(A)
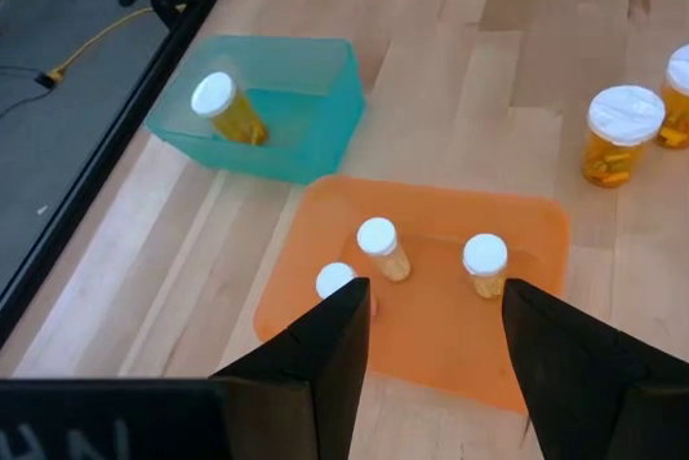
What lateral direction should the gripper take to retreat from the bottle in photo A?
left
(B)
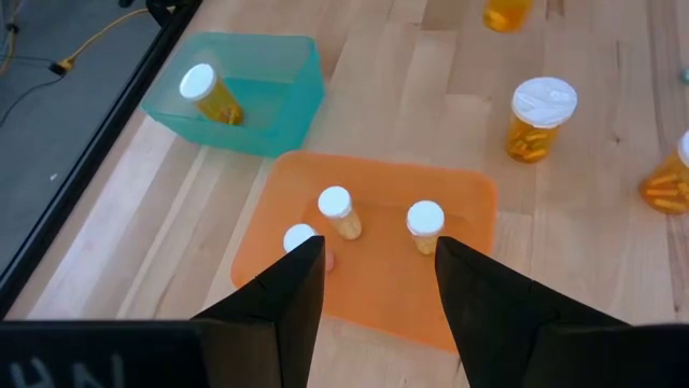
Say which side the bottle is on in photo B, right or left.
right
